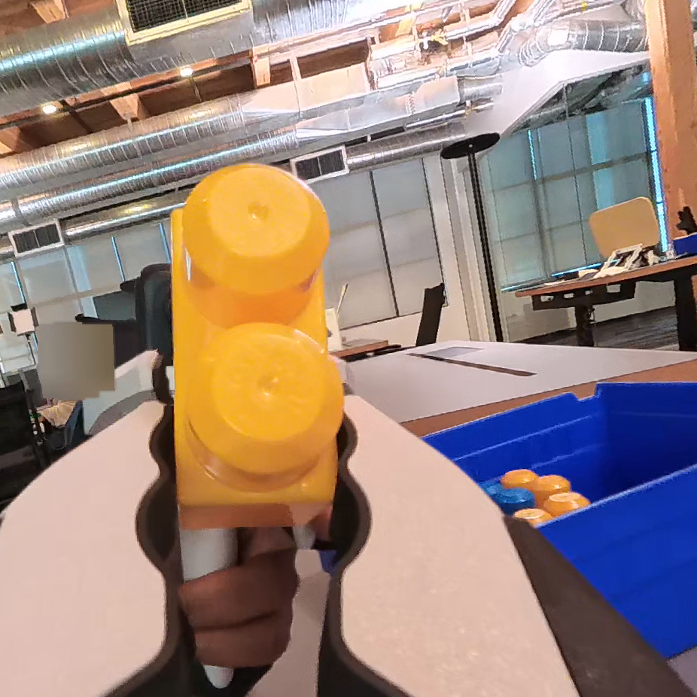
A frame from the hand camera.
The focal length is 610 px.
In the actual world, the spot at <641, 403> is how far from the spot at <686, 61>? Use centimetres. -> 470.3
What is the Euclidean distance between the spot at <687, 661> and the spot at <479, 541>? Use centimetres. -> 30.6
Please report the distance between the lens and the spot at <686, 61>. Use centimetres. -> 453.1
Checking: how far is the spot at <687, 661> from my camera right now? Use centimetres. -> 31.9
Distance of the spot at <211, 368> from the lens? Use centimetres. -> 10.3
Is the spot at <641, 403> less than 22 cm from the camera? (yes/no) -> No.
